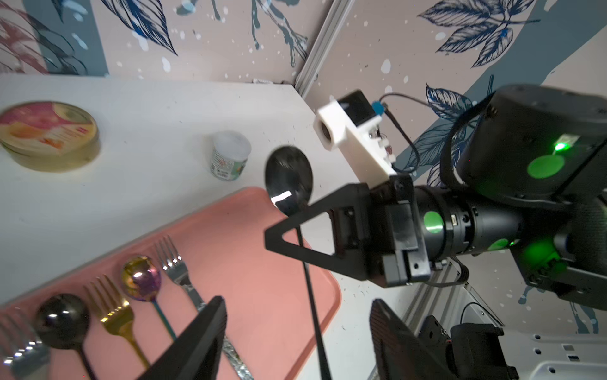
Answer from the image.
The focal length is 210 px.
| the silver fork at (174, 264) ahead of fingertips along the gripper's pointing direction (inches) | 6.5 |
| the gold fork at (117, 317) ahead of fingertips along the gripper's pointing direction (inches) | 3.8 |
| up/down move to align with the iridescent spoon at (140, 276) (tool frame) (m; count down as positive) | 0.129 |
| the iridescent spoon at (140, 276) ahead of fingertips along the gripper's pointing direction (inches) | 5.1 |
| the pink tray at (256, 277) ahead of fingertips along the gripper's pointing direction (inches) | 7.3 |
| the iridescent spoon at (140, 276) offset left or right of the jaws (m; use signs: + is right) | -0.201 |
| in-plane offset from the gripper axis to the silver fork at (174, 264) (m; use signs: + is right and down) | (-0.181, 0.146) |
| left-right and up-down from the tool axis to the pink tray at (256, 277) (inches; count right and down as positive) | (-2.8, 7.7) |
